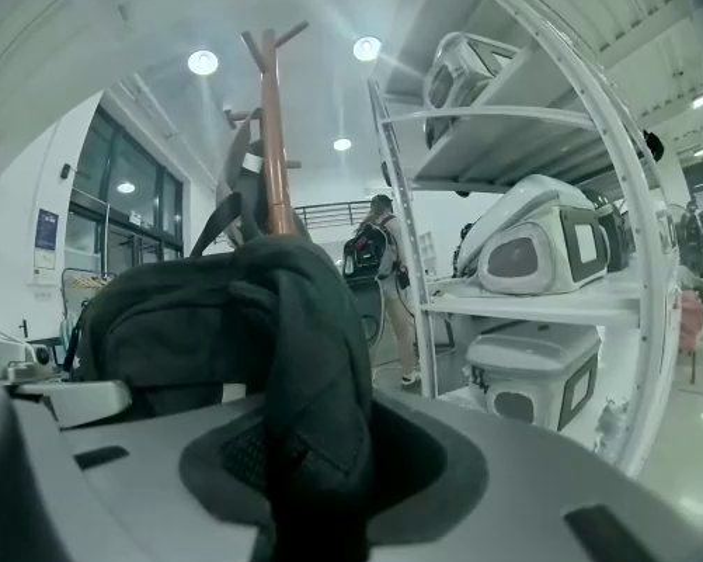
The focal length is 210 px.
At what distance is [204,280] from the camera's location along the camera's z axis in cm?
12.2

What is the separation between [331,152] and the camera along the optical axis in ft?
17.978

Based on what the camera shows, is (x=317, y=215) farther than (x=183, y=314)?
Yes

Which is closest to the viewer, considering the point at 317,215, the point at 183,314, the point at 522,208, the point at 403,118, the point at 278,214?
the point at 183,314

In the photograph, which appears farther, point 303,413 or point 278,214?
point 278,214

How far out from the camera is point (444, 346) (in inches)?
85.44

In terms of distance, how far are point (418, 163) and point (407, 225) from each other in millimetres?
201

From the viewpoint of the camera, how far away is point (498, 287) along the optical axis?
1.364ft

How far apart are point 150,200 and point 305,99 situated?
13.024 feet

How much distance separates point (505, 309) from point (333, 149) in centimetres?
629.7

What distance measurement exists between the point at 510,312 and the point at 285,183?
435 mm

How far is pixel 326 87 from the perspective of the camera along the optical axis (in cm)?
337.5

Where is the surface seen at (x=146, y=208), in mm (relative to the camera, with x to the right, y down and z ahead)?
(-4269, -1571, 3195)

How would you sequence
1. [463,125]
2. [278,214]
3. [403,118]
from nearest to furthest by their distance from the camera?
1. [278,214]
2. [463,125]
3. [403,118]

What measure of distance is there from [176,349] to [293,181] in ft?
22.205

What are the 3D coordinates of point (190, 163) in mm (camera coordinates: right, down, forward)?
(-3974, -2991, 4069)

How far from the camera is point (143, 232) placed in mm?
2998

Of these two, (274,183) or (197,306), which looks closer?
(197,306)

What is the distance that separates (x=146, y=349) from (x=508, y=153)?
3.026 feet

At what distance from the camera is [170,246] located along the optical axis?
155.54 inches

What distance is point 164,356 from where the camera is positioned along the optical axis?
0.112 metres

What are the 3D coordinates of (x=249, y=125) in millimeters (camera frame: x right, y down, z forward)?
(-163, -257, 280)

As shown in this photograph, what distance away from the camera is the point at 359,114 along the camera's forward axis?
4.206 m
